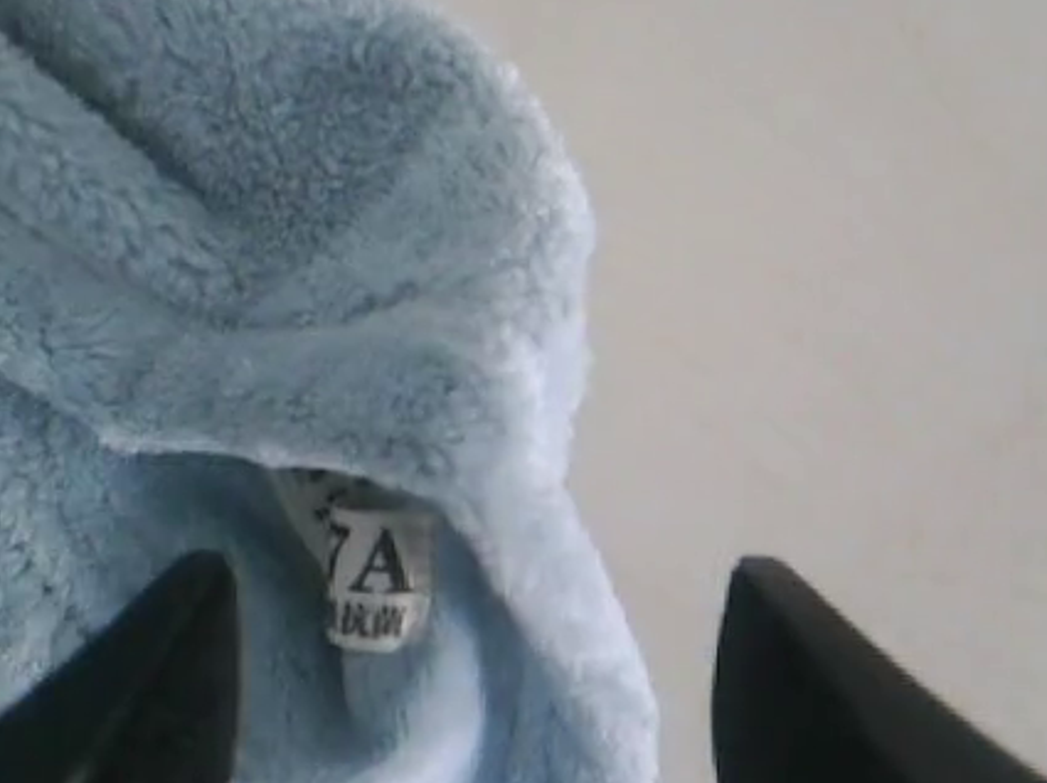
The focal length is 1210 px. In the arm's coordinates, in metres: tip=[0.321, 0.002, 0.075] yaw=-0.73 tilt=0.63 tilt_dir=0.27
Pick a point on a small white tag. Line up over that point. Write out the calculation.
Small white tag: pixel (370, 579)
Going straight down, the gripper lands at: (332, 608)
Error right in the image ~ 0.004 m
Error up in the image ~ 0.005 m
Image right, in the arm's axes = (cos(yaw), sin(yaw)) = (cos(-0.73), sin(-0.73)) = (0.745, -0.667)
Image up, in the arm's axes = (-sin(yaw), cos(yaw)) = (0.667, 0.745)
Move = error right * image right + error up * image up = 0.004 * (0.745, -0.667) + 0.005 * (0.667, 0.745) = (0.006, 0.001) m
Target = tip + move = (0.321, 0.002) + (0.006, 0.001) = (0.327, 0.003) m
Distance to move = sqrt(0.006**2 + 0.001**2) = 0.006 m
Lined up to begin with (within 0.02 m)? 0.006 < 0.02, so yes
